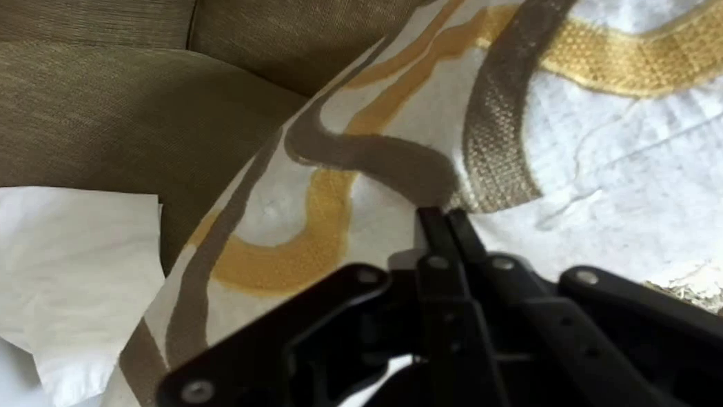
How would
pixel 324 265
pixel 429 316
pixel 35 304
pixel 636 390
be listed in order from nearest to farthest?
pixel 636 390 < pixel 429 316 < pixel 324 265 < pixel 35 304

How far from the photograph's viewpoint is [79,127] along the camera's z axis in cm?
63.8

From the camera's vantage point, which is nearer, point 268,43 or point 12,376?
point 12,376

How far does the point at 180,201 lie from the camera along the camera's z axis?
59.6 centimetres

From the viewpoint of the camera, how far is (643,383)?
0.263ft

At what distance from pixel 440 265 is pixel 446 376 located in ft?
0.158

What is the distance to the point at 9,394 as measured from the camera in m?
0.611

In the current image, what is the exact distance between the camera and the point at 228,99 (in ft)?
2.484

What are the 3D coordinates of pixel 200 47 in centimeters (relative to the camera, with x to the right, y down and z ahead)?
(-30.1, -29.1, 92.9)

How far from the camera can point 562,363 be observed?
87mm

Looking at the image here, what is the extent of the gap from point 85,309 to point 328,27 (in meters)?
0.548

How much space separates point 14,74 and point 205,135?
0.270 metres

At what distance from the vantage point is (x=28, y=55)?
0.697 meters

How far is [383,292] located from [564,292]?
0.138ft

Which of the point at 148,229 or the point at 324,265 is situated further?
the point at 148,229

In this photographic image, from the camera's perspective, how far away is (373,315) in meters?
0.119

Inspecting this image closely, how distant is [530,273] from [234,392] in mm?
76

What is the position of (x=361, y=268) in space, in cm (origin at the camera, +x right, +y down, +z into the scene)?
(0.0, 1.6, 12.3)

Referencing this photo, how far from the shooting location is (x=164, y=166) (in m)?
0.627

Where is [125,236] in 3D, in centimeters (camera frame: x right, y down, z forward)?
(-26.7, 3.7, 56.4)

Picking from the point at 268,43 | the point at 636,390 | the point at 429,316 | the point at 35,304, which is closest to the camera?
the point at 636,390

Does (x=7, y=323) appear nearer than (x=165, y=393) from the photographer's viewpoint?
No

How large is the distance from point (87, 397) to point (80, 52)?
1.587ft
